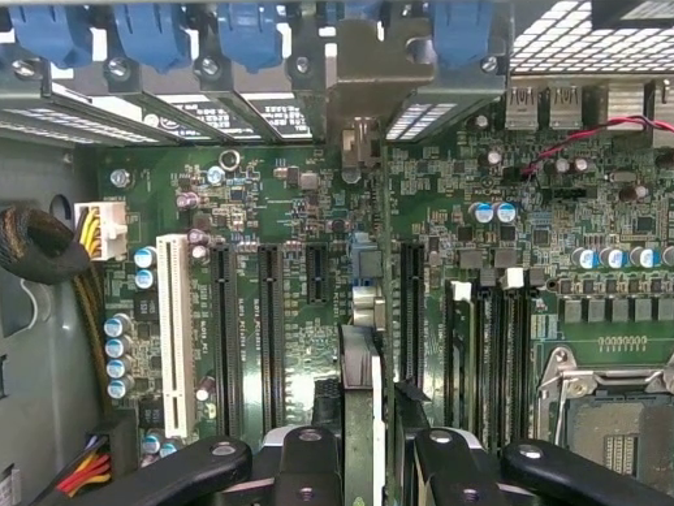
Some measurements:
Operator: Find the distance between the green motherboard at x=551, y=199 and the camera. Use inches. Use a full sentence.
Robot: The green motherboard at x=551, y=199 lies at roughly 8.7 inches from the camera.
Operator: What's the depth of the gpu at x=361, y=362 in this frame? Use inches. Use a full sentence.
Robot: The distance between the lens and the gpu at x=361, y=362 is 5.5 inches.
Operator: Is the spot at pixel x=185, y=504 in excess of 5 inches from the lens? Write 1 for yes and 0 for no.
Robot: 0
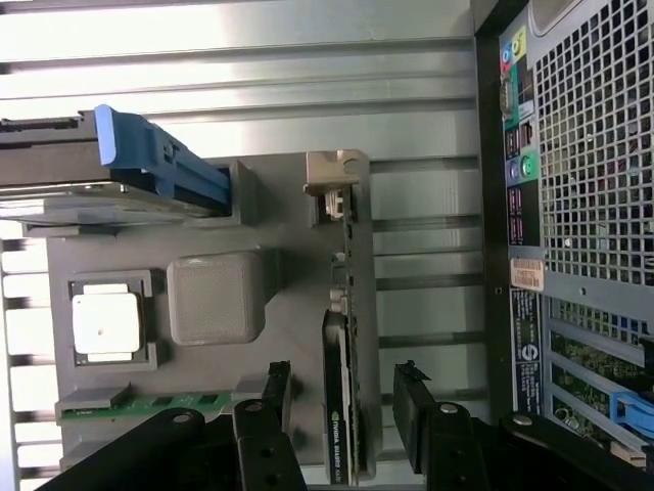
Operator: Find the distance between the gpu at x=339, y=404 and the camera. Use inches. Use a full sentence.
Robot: The gpu at x=339, y=404 lies at roughly 7.7 inches from the camera.
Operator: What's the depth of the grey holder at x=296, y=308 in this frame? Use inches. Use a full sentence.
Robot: The distance between the lens and the grey holder at x=296, y=308 is 10.6 inches.
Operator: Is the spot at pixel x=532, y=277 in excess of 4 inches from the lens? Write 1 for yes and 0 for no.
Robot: 1
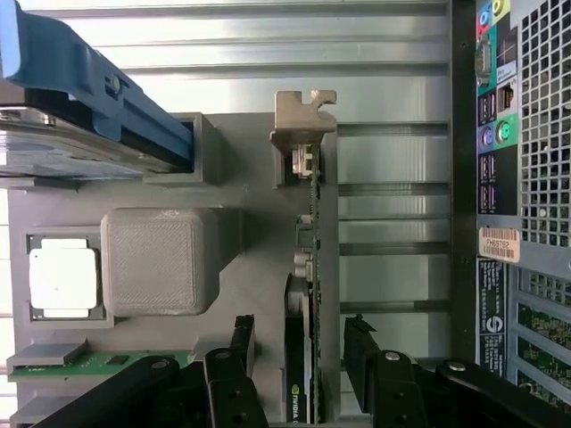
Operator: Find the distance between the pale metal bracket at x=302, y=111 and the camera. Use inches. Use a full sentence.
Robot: The pale metal bracket at x=302, y=111 lies at roughly 4.3 inches from the camera.
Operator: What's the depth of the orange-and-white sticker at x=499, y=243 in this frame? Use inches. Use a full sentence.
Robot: The distance between the lens and the orange-and-white sticker at x=499, y=243 is 7.7 inches.
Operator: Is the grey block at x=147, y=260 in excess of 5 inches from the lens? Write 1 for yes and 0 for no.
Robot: 0
